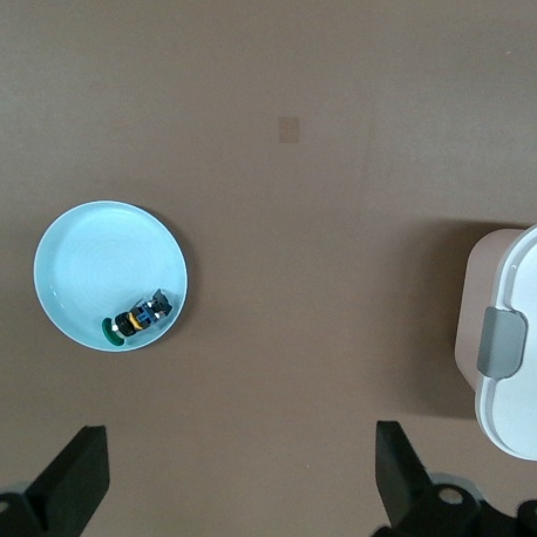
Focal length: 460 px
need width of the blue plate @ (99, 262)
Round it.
The blue plate @ (99, 262) measures 0.18 m across.
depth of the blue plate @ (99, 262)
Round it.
Seen from the camera, the blue plate @ (99, 262) lies at a depth of 0.55 m.
